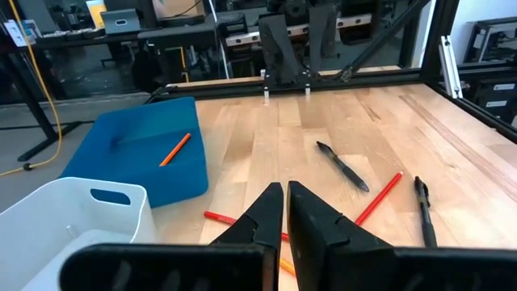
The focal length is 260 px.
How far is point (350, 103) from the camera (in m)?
0.601
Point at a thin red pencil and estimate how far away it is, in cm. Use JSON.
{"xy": [370, 208], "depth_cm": 31.9}
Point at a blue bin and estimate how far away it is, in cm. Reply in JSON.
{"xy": [135, 134], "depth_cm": 54.5}
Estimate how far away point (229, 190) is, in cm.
38.2
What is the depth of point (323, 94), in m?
0.668
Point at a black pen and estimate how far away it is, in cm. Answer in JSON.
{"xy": [325, 149], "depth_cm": 43.5}
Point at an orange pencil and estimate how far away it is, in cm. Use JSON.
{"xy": [180, 145], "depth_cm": 48.8}
